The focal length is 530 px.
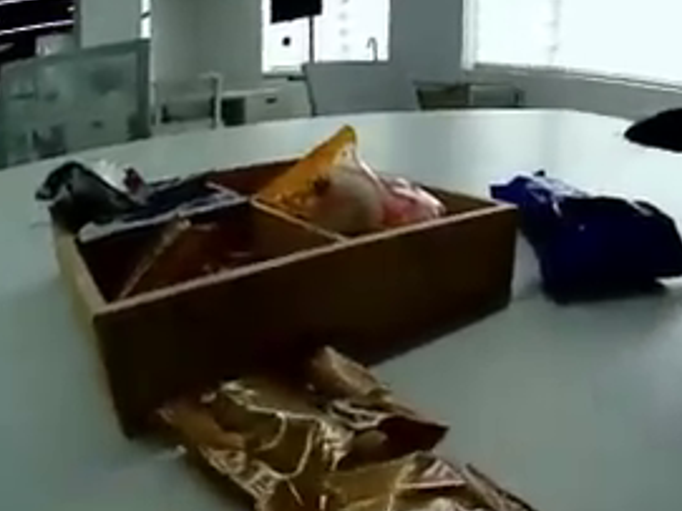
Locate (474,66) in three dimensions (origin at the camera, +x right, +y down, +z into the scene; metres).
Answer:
(0.743, -1.102, 2.847)

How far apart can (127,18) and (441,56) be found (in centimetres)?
373.0

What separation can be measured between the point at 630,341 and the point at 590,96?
2.496 metres

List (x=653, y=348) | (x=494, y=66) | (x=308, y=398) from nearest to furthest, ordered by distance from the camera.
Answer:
(x=308, y=398) → (x=653, y=348) → (x=494, y=66)

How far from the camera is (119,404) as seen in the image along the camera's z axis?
0.163m

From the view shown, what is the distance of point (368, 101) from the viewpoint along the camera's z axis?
5.661 ft

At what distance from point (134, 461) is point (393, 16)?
3.485m

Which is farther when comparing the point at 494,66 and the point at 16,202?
the point at 494,66

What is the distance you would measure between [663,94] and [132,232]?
2450 mm

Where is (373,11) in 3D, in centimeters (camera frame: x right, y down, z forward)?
(18.7, -170.3, 340.0)

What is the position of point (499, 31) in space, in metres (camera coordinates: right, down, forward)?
(0.852, -1.275, 2.683)

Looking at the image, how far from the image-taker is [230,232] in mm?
272

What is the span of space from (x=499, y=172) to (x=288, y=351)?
1.535 ft

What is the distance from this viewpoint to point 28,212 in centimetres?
50.4

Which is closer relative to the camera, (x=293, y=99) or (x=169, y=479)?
(x=169, y=479)

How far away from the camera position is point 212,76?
3.120 metres

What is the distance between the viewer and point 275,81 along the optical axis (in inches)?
170.42

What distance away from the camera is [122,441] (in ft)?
0.541

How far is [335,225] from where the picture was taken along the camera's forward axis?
0.767 ft

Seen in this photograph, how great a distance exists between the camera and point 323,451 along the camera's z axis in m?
0.141

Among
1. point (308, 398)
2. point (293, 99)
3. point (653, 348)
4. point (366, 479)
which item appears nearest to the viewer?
point (366, 479)

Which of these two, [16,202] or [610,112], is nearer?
[16,202]

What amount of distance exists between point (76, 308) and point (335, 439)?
0.157 meters
